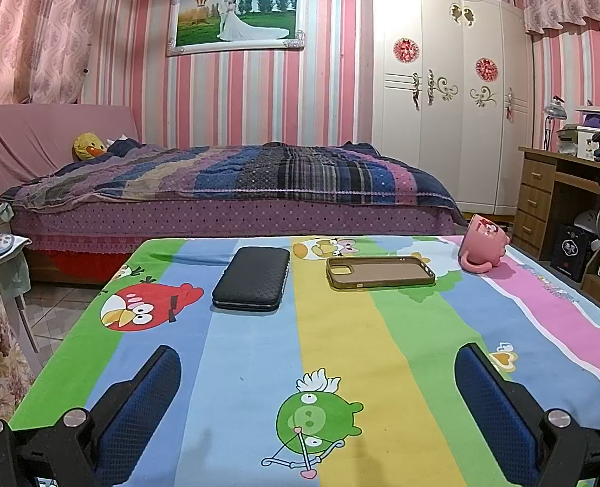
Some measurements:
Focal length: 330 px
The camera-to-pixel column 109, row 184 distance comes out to 1.27 m.
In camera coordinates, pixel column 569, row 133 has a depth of 1.79 m.
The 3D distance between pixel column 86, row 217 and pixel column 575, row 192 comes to 2.77 m.
